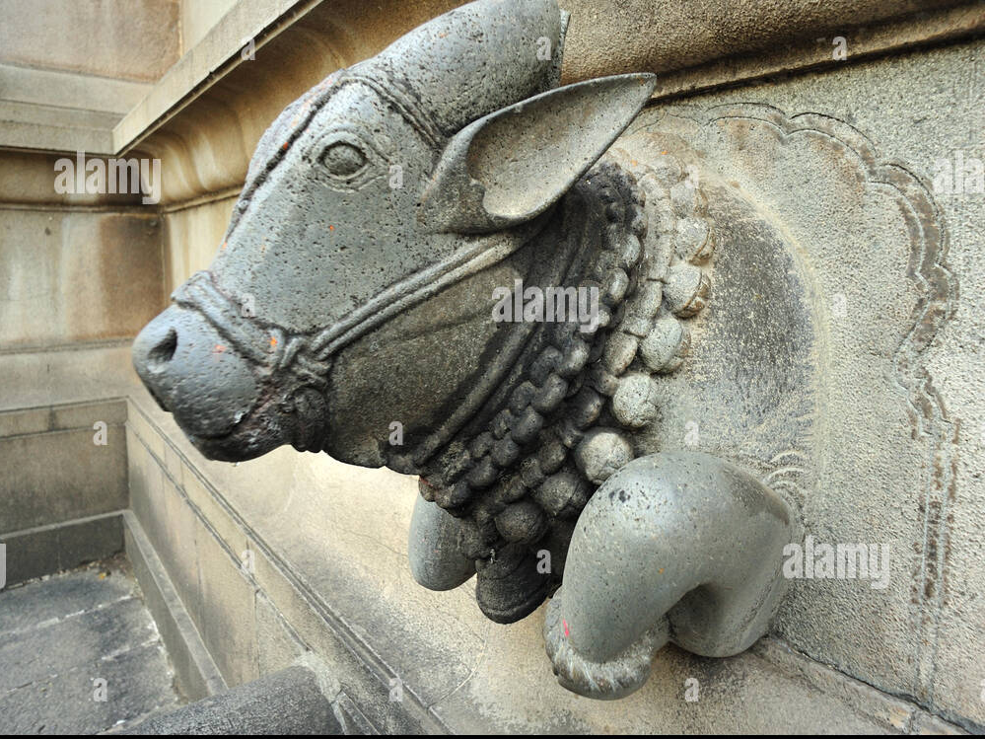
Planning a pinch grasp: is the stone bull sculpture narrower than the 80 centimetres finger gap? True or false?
true

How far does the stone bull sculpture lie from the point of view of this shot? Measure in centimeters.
approx. 63.4 centimetres

